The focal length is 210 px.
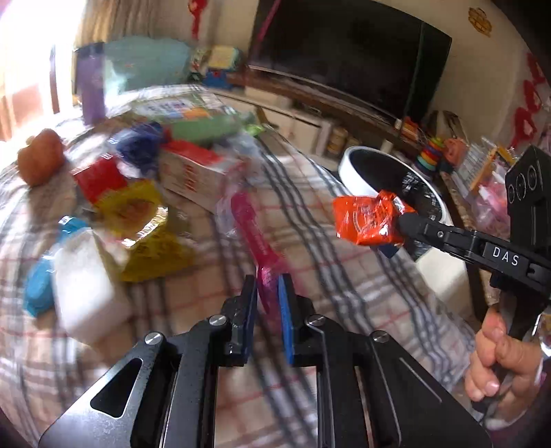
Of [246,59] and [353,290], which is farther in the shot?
[246,59]

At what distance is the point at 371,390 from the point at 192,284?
0.439 ft

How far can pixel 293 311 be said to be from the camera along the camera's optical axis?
86mm

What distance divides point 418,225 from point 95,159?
388mm

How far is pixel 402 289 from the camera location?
0.580 ft

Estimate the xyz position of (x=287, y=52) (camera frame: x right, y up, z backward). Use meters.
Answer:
(0.144, 1.127, -1.029)

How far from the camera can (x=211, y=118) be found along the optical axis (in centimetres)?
22.7

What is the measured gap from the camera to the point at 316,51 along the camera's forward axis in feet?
3.07

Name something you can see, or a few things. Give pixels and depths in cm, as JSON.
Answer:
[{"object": "TV", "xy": [348, 52], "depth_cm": 84.0}, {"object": "pink plastic wrapper", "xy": [253, 234], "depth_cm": 13.6}, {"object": "white trash bin", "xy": [362, 179], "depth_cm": 25.5}, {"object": "red-and-white box", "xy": [196, 172], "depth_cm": 17.5}, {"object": "blue wrapper", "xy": [141, 145], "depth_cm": 15.2}, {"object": "white bottle", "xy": [86, 283], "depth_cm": 9.2}]

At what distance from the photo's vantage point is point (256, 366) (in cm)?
11.7

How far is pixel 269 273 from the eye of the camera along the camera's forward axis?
0.12m

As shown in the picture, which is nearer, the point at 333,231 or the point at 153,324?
the point at 153,324

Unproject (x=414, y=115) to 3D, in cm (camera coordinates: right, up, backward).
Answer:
(83.5, 62.3, -85.1)

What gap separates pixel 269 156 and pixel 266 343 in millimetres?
238

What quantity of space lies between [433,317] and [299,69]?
1.43 m

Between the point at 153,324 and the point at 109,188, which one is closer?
the point at 153,324

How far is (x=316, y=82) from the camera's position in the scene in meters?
1.07

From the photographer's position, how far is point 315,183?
0.27m
